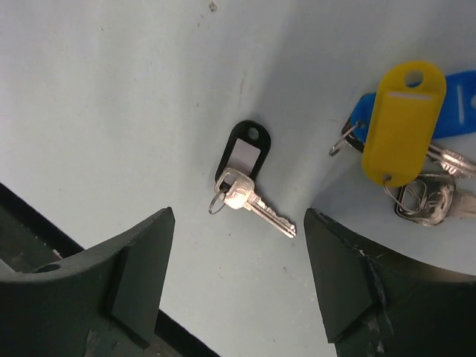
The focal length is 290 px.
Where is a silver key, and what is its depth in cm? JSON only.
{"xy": [240, 196], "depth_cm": 15.9}
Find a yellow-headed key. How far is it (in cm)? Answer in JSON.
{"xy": [405, 113], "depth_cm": 10.6}
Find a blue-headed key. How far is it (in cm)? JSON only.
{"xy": [457, 119], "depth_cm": 10.3}
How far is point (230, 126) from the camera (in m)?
0.150
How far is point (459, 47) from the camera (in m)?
0.097
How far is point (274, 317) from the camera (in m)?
0.198
